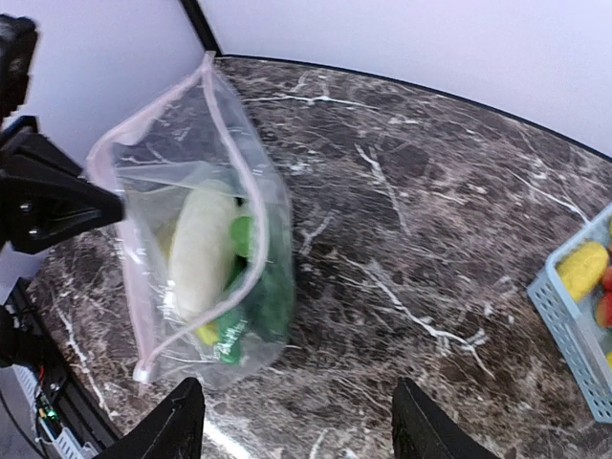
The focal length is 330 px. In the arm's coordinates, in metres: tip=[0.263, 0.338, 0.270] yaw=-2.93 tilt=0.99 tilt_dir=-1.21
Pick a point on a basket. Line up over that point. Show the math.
Basket: at (564, 316)
Where the gripper would land: (351, 399)
Error right in the image ~ 0.228 m
Error up in the image ~ 0.047 m
Image right, in the arm's axes = (cos(yaw), sin(yaw)) = (cos(-2.93), sin(-2.93)) = (-0.978, -0.210)
Image up, in the arm's axes = (-sin(yaw), cos(yaw)) = (0.210, -0.978)
Move = error right * image right + error up * image up = 0.228 * (-0.978, -0.210) + 0.047 * (0.210, -0.978) = (-0.213, -0.094) m
Target = tip + move = (0.263, 0.338) + (-0.213, -0.094) = (0.050, 0.244) m
Length of the move = sqrt((-0.213)**2 + (-0.094)**2) = 0.233 m
Lined up to begin with (within 0.02 m)? 0.233 >= 0.02, so no
